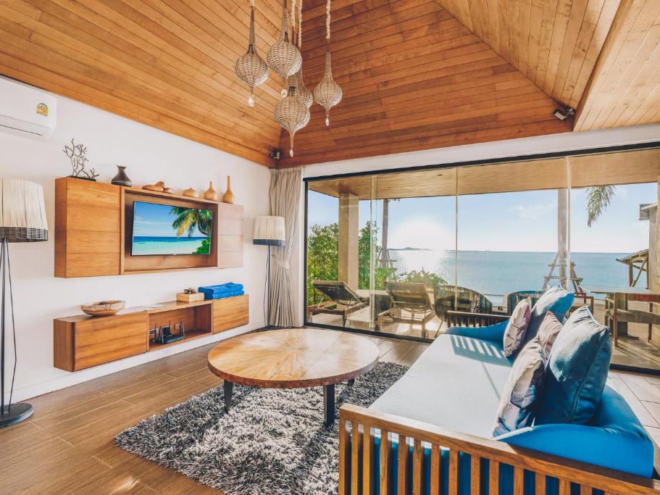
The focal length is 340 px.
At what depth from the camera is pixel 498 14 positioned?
2.68 meters

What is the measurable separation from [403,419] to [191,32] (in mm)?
3674

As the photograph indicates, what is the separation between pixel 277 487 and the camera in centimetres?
172

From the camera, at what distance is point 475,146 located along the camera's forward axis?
405 centimetres

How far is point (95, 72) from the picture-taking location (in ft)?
9.95

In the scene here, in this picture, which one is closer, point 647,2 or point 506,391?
point 506,391

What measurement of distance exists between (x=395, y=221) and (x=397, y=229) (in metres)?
0.12

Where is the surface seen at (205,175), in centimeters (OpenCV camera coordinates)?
(-159, -92, 435)

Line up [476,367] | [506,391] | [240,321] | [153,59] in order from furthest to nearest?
[240,321], [153,59], [476,367], [506,391]

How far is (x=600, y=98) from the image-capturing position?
2716mm

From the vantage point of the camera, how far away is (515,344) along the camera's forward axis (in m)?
2.40

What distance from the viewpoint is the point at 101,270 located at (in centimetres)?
305

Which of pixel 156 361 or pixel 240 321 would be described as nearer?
pixel 156 361

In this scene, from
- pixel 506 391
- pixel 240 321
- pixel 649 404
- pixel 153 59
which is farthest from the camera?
pixel 240 321

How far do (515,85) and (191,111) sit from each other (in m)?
3.54

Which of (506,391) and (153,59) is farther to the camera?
(153,59)

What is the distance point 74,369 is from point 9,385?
0.49 m

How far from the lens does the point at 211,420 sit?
2361 mm

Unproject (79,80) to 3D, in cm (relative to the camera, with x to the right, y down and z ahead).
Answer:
(-219, -146, 301)

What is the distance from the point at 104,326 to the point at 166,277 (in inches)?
40.1

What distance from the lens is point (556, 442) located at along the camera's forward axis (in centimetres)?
103

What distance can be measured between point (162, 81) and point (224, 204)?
1462 mm

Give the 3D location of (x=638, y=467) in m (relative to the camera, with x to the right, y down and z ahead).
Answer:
(0.90, 0.64, 0.95)
